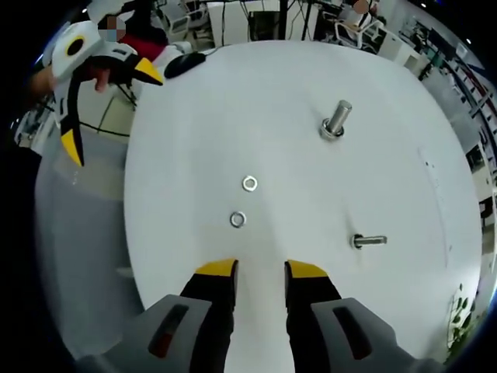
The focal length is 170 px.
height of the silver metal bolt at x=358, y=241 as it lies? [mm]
59
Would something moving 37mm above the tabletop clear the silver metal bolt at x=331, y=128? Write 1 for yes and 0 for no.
0
